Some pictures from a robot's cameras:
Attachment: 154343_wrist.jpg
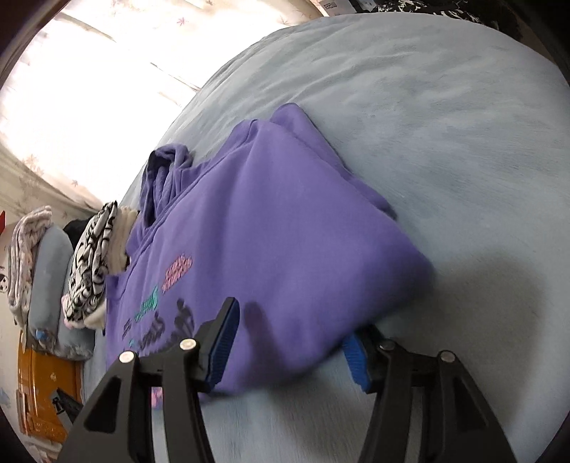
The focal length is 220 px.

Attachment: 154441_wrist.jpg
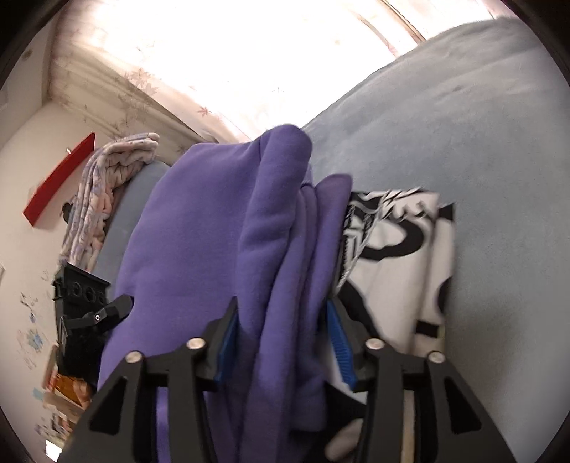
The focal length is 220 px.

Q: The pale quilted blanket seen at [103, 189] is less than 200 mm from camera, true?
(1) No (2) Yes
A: 1
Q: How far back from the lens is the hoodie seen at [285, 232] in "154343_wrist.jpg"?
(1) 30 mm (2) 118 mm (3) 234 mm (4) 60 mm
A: 2
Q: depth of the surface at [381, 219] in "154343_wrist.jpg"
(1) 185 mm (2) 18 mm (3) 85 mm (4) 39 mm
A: 3
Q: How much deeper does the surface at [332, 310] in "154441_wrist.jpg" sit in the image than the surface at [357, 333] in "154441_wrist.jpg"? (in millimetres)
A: 21 mm
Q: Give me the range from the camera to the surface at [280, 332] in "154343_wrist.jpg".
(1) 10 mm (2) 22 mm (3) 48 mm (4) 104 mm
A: 4
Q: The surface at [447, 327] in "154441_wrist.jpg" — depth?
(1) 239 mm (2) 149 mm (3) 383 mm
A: 2
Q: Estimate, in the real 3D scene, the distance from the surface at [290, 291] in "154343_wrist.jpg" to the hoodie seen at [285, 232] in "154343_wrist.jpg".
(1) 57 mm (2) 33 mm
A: 2
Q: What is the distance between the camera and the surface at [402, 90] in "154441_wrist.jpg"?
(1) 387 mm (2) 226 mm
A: 1
